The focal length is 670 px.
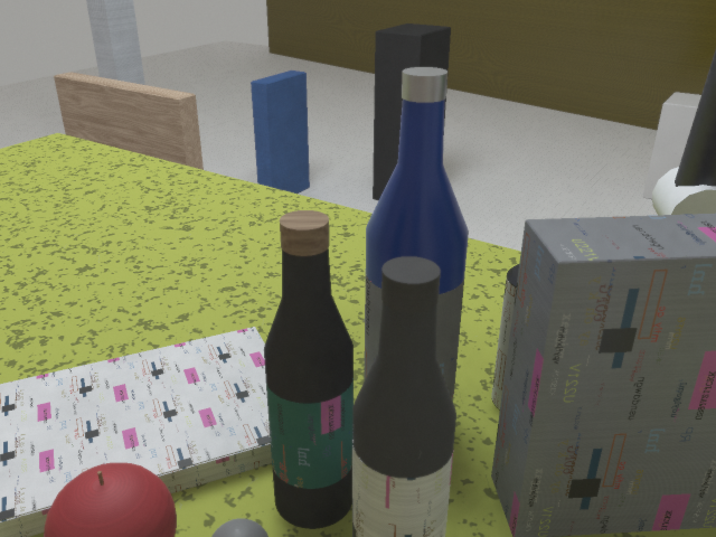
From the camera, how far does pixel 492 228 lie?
2.51 metres

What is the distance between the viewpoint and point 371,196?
2796mm

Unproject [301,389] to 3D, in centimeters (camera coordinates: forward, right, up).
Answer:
(42.4, -3.6, -7.7)

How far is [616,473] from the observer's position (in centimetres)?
45.5

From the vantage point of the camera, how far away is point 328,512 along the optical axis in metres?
0.48

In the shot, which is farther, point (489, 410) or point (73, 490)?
point (489, 410)

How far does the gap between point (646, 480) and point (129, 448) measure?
38.2 cm

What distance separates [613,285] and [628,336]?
1.51 inches

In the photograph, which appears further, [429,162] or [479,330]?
[479,330]

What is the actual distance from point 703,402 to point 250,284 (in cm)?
51.5

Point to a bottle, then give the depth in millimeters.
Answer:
(309,382), 421 millimeters

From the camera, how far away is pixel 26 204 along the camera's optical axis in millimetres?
1027

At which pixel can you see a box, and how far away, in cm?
[646, 367], 41.5 cm

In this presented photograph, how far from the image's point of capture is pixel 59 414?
0.56 metres

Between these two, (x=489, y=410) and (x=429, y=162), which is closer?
(x=429, y=162)

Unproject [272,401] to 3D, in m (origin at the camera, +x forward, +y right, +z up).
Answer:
(0.443, -0.057, -0.088)

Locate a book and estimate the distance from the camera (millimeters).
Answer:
(124, 417), 555 millimeters

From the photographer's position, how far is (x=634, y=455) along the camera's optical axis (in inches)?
17.67

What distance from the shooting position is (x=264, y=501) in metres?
0.51

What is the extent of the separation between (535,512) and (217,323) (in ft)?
1.29
